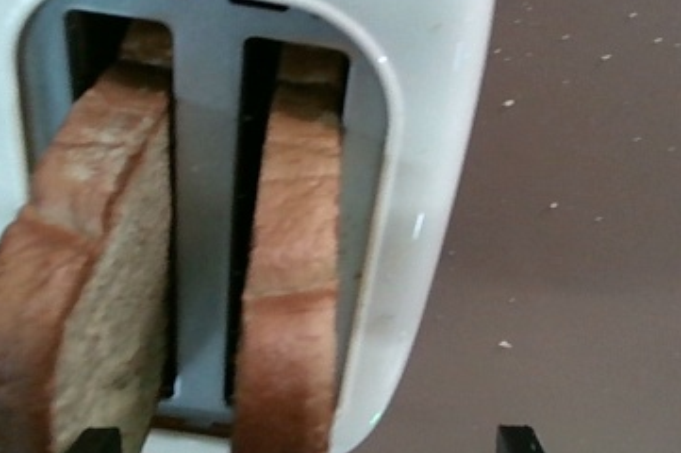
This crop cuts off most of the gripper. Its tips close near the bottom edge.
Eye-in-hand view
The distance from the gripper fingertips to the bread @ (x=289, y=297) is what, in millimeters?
My estimate: 52 mm.
